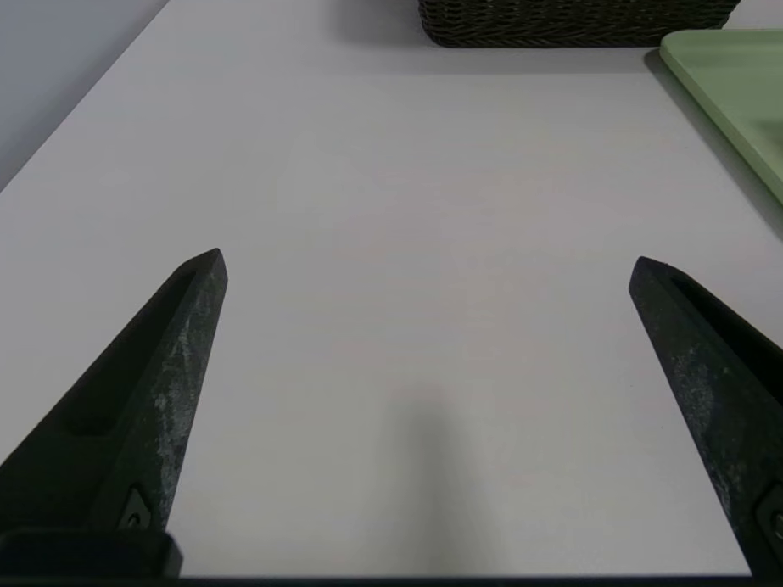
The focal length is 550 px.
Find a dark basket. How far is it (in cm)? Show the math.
Pixel: (482, 11)
Edges: (420, 11), (731, 11)
Apparent size = 731 - 420 = 311 px
True size ≈ 23.5 cm
Depth = focal length * true size / apparent size = 550 * 23.5 / 311 = 41.6 cm
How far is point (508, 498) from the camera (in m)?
0.177
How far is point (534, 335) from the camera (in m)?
0.226
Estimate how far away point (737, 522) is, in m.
0.086
